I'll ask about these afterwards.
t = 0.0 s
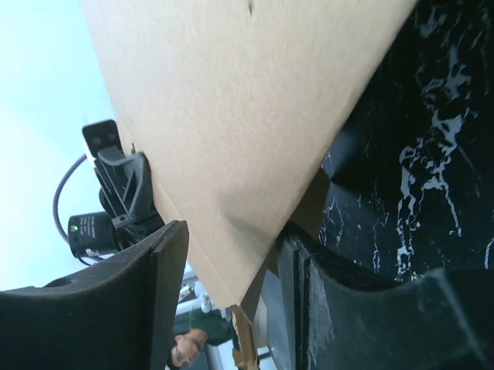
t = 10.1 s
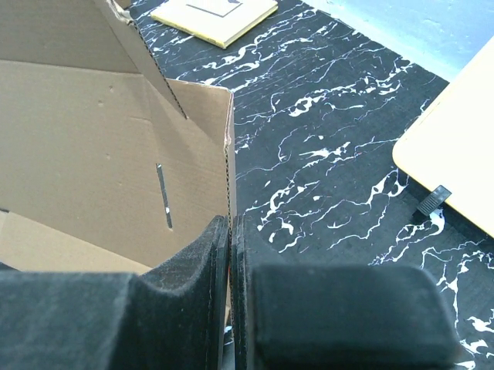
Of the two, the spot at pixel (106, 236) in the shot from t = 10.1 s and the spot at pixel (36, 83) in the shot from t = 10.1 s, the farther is the spot at pixel (106, 236) in the shot from t = 10.1 s.
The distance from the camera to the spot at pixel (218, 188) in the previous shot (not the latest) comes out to 16.2cm.
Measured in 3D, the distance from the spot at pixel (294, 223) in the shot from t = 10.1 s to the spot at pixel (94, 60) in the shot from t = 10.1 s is 23.5cm.
